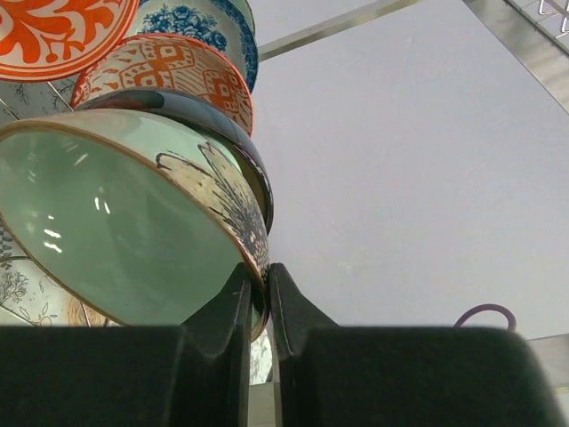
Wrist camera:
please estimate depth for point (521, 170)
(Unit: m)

0.602

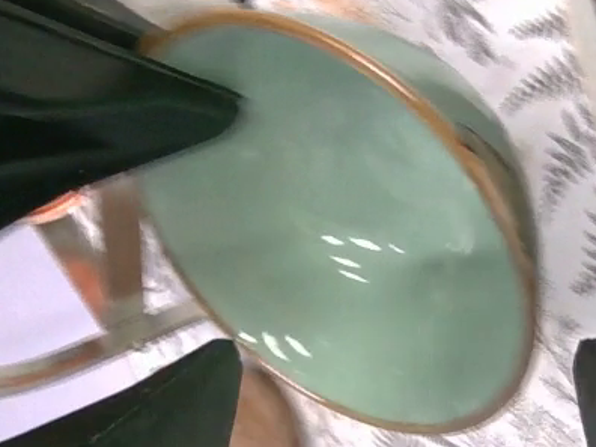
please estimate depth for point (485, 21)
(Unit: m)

0.225

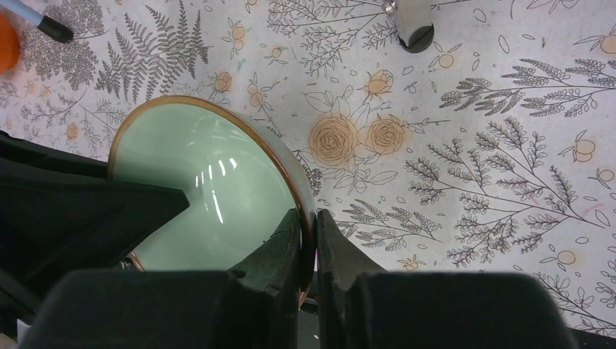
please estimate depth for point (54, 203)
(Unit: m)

0.136

